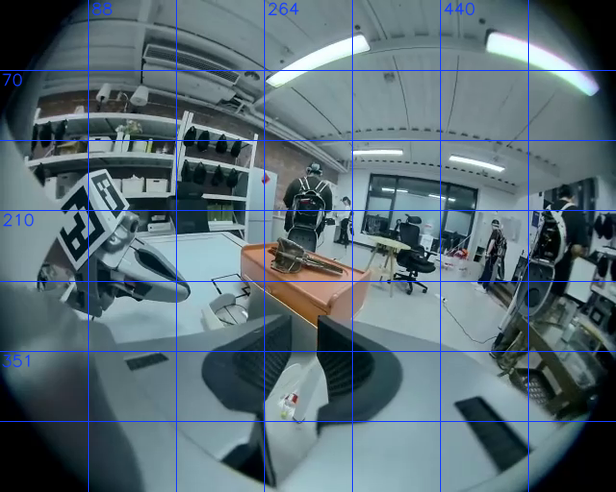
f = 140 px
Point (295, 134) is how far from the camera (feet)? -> 9 ft.
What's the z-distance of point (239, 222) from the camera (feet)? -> 7 ft.
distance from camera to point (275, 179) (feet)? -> 8 ft.
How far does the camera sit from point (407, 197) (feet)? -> 13 ft.
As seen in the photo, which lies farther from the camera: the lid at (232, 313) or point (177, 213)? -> Point (177, 213).
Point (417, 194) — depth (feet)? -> 12 ft.
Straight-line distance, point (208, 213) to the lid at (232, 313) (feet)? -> 7 ft.
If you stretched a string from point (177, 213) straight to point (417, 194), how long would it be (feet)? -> 18 ft.
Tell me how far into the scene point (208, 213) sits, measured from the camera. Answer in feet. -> 6 ft.
